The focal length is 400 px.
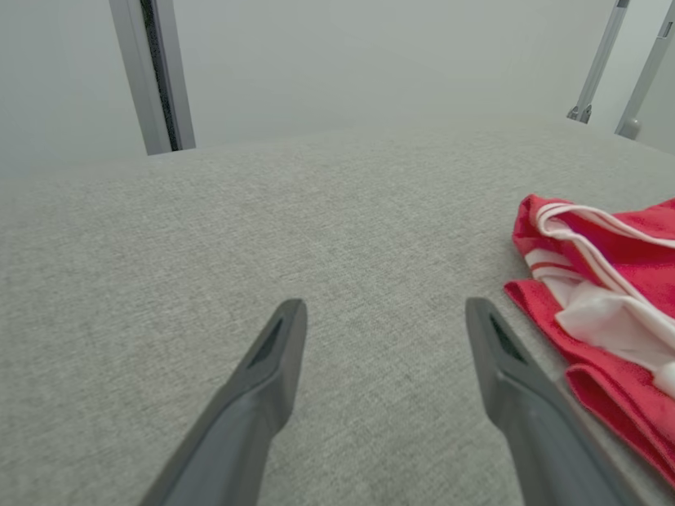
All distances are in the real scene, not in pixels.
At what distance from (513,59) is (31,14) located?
0.775 metres

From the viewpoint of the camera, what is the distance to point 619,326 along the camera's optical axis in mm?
133

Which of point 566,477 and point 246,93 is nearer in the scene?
point 566,477

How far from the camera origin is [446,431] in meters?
0.115

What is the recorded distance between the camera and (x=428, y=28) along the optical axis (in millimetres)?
676

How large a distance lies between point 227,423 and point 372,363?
2.80 inches

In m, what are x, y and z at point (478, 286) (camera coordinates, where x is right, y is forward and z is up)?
(0.063, 0.171, -0.015)

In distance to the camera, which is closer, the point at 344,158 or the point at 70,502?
the point at 70,502

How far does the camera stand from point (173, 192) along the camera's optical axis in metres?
0.232

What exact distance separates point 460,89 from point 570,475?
835mm

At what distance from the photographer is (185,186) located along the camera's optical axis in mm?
240

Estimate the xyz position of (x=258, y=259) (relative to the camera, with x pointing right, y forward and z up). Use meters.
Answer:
(-0.034, 0.180, -0.003)

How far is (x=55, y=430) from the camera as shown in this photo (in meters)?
0.115

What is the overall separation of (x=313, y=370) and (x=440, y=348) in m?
0.047

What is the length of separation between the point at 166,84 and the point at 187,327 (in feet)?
1.647

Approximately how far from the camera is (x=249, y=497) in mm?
70

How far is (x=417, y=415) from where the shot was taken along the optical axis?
0.392 ft

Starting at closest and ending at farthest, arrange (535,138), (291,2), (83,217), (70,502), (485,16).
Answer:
(70,502), (83,217), (535,138), (291,2), (485,16)

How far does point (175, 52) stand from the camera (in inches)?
21.05

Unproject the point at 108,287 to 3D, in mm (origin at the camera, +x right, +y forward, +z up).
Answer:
(-86, 163, -14)

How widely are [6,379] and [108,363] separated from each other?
0.028 m

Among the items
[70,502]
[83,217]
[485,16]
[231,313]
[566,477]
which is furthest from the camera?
[485,16]
